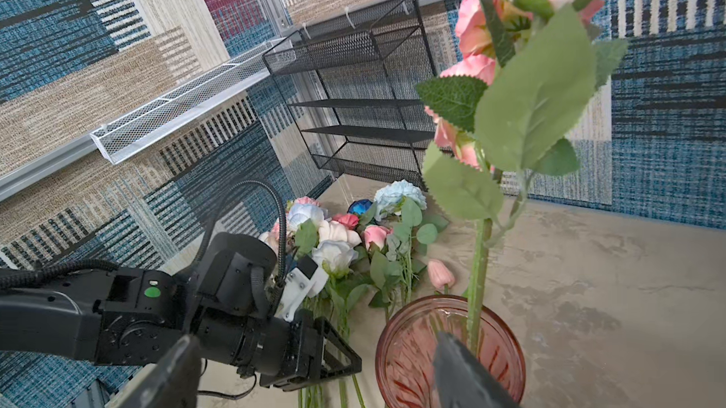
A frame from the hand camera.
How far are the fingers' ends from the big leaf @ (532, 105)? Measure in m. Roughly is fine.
0.14 m
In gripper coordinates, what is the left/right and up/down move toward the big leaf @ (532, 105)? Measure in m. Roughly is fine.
0.10 m right, then 0.04 m up
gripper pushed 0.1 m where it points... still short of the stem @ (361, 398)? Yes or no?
yes
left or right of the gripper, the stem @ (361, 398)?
right
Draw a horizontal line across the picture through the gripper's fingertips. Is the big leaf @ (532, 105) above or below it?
above
